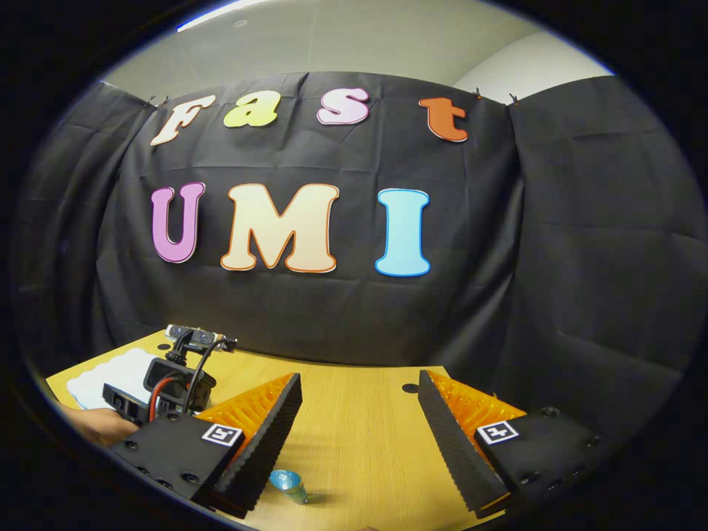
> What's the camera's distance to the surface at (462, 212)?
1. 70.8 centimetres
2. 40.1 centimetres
1.
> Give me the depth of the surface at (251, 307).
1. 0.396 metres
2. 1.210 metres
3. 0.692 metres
3.
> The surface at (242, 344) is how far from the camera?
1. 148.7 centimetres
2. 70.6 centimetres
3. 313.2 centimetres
2.
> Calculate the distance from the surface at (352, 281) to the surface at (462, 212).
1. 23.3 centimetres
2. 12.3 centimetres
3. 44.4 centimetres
3.
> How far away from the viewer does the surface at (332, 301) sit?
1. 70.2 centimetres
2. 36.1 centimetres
1.
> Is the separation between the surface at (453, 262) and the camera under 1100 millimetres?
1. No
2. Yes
2.
